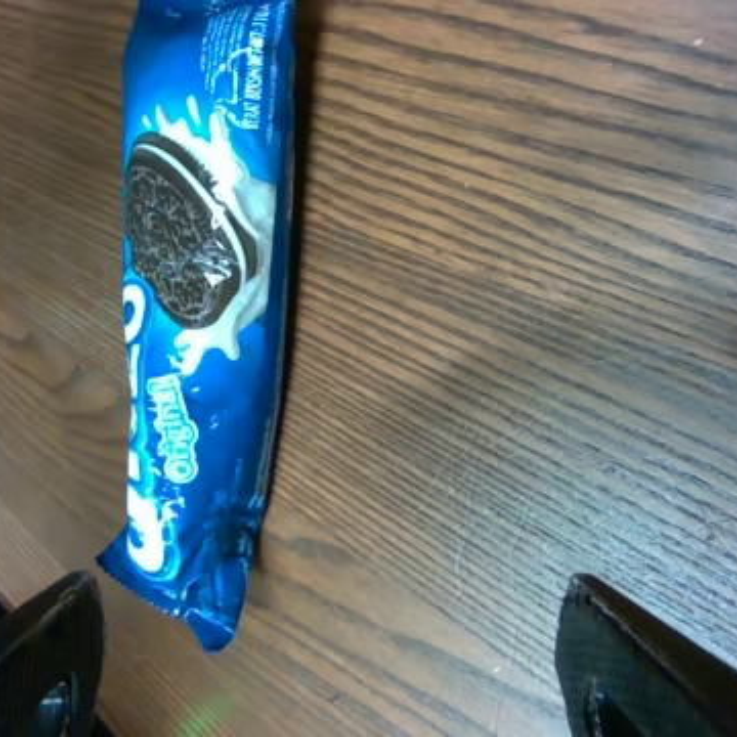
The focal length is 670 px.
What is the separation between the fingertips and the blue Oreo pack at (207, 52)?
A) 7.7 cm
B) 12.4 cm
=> B
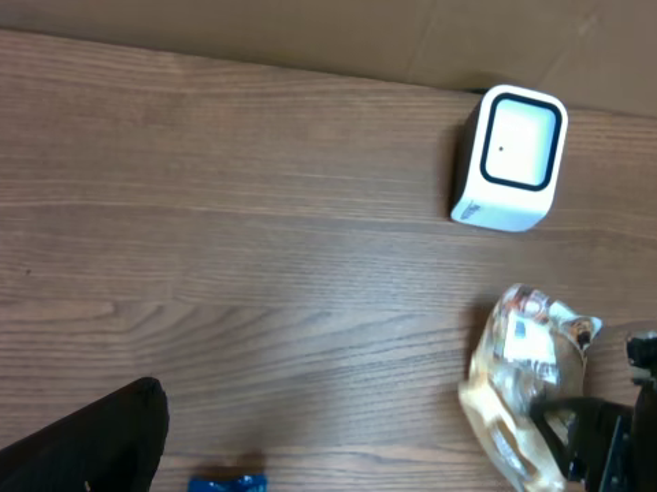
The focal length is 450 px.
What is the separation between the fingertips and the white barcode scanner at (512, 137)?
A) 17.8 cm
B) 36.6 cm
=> B
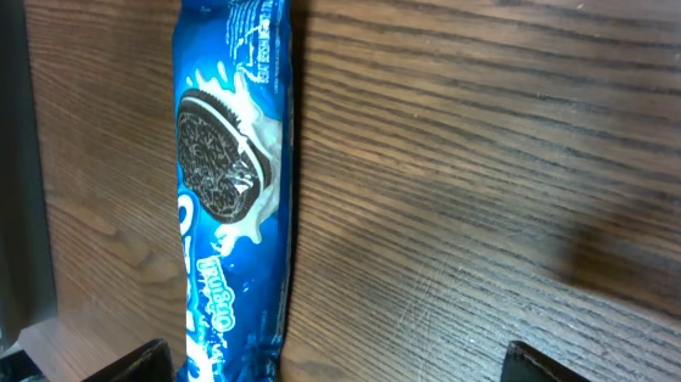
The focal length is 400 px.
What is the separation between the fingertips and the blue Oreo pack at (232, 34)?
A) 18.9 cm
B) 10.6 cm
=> B
